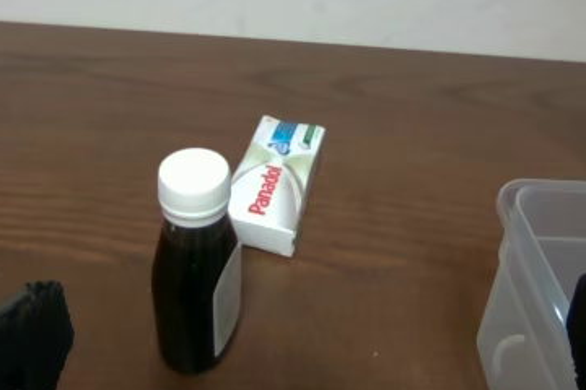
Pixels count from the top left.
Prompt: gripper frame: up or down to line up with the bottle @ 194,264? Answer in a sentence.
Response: Move down.

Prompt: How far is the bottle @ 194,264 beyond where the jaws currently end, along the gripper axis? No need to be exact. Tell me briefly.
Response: Approx. 10 centimetres.

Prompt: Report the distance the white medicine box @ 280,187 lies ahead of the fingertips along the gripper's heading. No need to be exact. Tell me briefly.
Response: 22 centimetres or so.

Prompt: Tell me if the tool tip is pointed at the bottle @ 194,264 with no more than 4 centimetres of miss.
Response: nope

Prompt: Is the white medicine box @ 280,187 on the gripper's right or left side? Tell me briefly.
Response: Should be left.

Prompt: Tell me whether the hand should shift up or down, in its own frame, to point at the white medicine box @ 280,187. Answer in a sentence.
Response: Move the gripper down.

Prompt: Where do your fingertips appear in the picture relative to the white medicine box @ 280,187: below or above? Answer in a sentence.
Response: In the picture, the fingertips are below the white medicine box @ 280,187.

